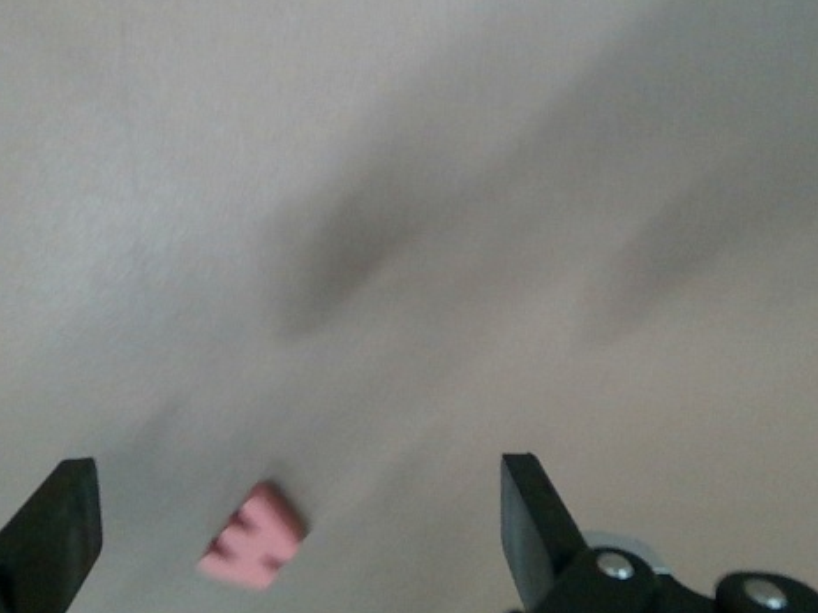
The small red letter at (251, 534) is roughly 1 inch across.
From the viewpoint of this photo, the small red letter at (251, 534) is 9 inches away.
